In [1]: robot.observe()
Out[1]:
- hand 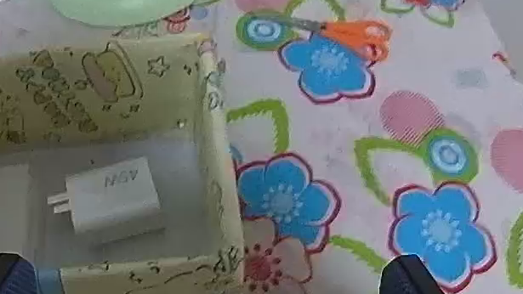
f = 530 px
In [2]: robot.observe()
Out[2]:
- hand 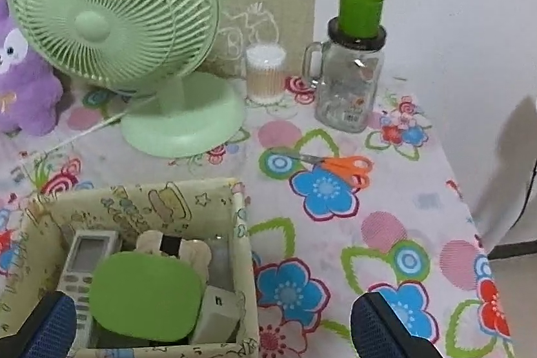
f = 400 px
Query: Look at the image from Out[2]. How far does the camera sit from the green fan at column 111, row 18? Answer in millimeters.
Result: 313 millimetres.
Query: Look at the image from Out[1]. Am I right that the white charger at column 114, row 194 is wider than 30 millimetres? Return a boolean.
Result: True
